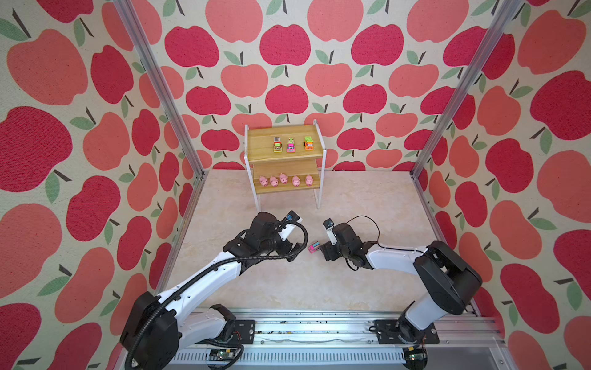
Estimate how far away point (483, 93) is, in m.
0.823
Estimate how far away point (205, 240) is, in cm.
97.6
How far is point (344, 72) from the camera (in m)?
0.895
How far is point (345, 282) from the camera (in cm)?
86.2
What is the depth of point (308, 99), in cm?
97.4
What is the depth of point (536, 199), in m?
0.633
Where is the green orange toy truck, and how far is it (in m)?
(308, 144), 0.831 m
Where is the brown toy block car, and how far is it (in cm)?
(278, 145), 82.5 cm
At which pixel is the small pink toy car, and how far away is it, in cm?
(291, 148), 82.1 cm
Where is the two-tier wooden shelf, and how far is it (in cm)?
(279, 160), 81.6 cm
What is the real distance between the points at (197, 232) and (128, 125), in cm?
49.2
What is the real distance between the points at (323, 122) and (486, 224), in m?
0.747
